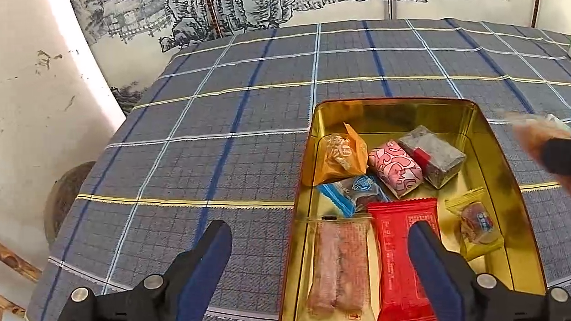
Pulling the pink patterned cake to centre it in the picture: is the leading edge its right or left side?

left

If a banner gradually covered the image from the bottom up, which of the glossy red packet at (402, 274) or the pink patterned cake would be hidden first?

the glossy red packet

